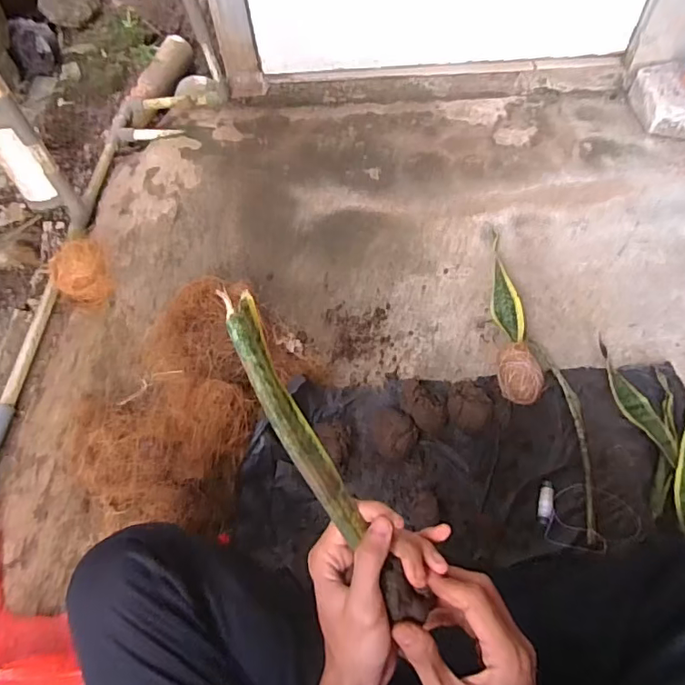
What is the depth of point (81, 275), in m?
0.855
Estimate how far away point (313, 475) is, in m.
0.311
